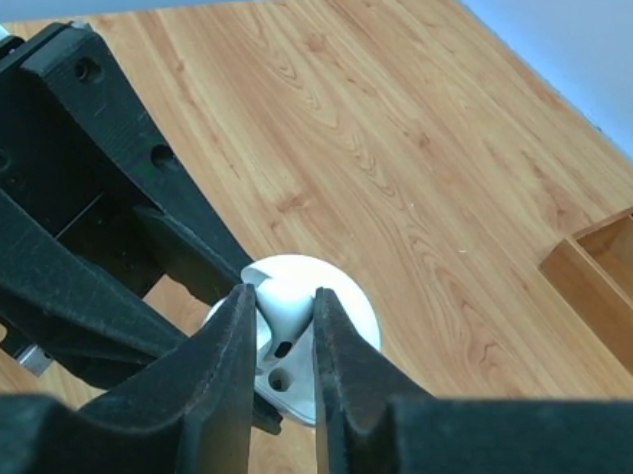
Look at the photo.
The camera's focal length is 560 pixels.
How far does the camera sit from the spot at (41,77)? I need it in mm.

145

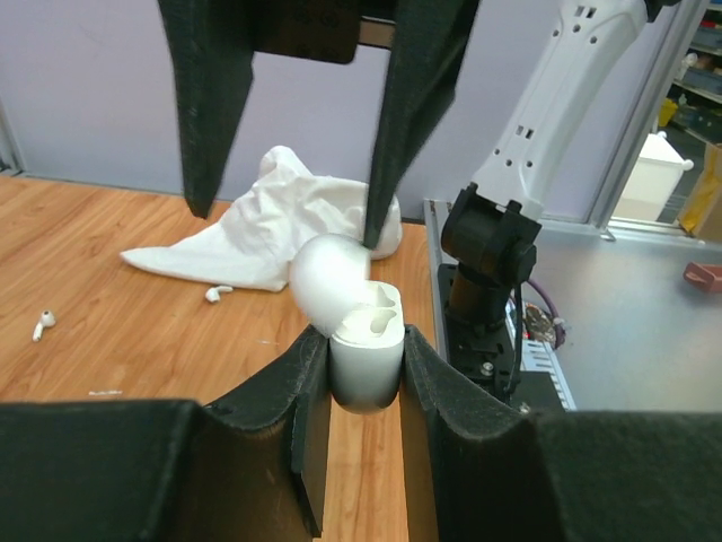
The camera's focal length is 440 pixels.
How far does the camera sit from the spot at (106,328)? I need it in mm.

439

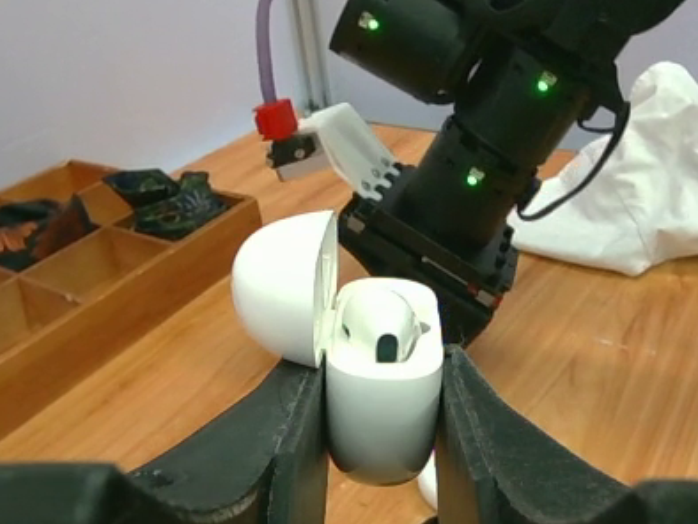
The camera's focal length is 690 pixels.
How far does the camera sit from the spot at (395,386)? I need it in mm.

109

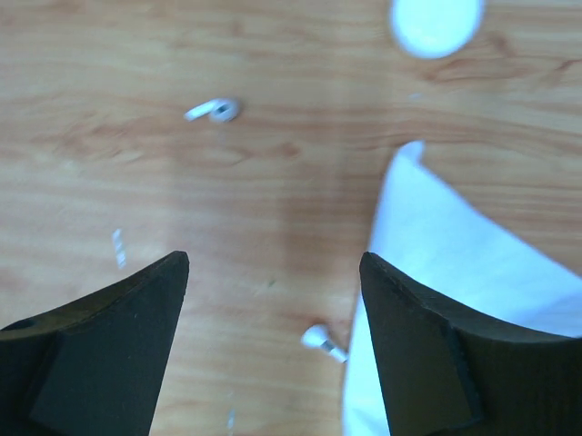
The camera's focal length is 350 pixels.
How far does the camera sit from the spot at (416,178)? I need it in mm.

207

